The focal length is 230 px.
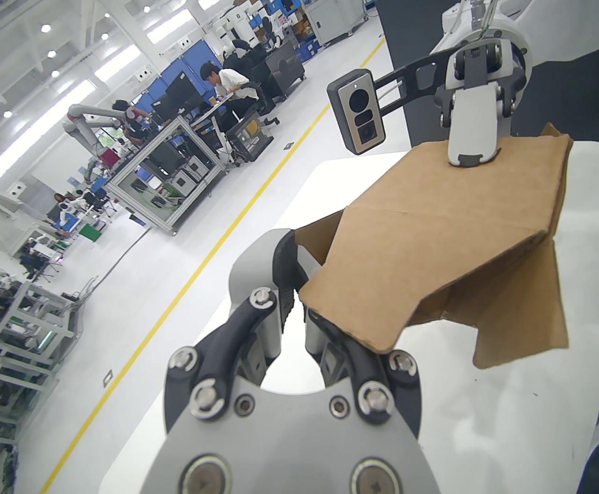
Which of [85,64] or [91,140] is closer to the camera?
[91,140]

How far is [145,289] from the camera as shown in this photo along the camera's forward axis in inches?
93.51

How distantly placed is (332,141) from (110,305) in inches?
125.67

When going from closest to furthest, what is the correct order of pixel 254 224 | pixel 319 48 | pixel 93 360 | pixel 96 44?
pixel 254 224
pixel 93 360
pixel 319 48
pixel 96 44

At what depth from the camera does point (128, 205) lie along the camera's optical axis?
2454mm

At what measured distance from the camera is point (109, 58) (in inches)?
216.43

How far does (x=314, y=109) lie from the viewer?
2766mm

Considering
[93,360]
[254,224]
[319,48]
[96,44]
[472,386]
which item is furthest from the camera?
[96,44]

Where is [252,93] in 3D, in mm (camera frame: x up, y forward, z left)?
(2048, 2878, 523)

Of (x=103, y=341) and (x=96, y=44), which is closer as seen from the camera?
(x=103, y=341)

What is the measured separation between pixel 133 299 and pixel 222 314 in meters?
2.480

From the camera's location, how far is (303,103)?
311.7 cm

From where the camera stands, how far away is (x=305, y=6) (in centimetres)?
405.5

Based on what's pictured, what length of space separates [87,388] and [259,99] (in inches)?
151.34

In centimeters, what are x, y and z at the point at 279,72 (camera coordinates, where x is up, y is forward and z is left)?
(279.4, 343.2, 19.9)

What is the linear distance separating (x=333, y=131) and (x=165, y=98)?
2.092m

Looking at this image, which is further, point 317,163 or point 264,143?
point 264,143

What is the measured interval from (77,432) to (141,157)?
2683mm

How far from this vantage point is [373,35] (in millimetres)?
3345

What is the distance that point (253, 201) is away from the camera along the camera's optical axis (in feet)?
7.155

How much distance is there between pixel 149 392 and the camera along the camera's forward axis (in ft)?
4.862

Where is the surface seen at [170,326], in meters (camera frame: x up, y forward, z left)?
(-0.624, 1.763, 0.977)

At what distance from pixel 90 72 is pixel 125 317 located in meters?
7.319
